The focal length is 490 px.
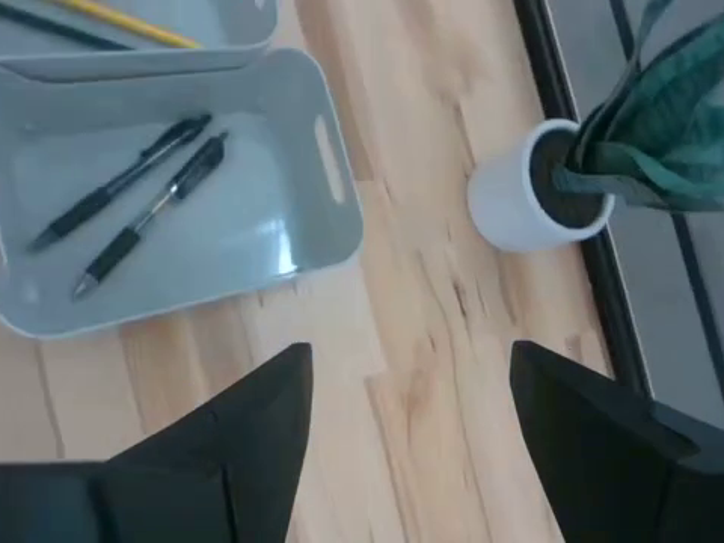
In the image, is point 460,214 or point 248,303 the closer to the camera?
point 248,303

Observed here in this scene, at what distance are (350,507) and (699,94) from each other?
0.35 m

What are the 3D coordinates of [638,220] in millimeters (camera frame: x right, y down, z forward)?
(980, -179, 1723)

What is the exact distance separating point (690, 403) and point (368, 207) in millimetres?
1811

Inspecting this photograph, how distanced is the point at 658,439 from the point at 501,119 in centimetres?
43.8

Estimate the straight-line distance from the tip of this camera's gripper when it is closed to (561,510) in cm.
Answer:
4.1

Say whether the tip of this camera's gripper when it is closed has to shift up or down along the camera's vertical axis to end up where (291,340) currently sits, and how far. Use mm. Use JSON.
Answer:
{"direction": "down", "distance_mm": 31}

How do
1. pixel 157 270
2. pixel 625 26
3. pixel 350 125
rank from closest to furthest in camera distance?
pixel 157 270
pixel 350 125
pixel 625 26

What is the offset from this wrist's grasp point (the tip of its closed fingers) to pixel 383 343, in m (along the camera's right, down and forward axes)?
(0.006, 0.037, 0.276)

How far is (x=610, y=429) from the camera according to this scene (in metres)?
0.07

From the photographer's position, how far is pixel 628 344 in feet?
1.51

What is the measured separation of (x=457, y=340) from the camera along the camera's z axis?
16.14 inches

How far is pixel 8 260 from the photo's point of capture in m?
0.29

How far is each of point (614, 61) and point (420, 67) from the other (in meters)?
1.79

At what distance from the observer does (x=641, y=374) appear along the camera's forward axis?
1.518ft

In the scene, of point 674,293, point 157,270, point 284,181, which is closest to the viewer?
point 157,270

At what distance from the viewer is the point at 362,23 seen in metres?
0.42

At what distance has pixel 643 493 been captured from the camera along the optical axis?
6.3 centimetres

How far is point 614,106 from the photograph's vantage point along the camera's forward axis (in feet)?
1.00

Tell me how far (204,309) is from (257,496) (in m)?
0.28

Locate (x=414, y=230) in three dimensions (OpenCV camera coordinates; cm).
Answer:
(4.3, -3.4, 40.9)

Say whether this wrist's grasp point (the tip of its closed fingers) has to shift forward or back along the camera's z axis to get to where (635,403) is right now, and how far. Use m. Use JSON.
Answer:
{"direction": "back", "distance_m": 0.035}

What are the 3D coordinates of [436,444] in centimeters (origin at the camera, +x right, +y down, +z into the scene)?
(6.0, 13.8, 39.0)

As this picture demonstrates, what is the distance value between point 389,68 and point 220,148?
0.555ft

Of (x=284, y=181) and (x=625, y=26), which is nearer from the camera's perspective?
(x=284, y=181)

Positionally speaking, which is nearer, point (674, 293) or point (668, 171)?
point (668, 171)

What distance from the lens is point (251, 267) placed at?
0.35 m
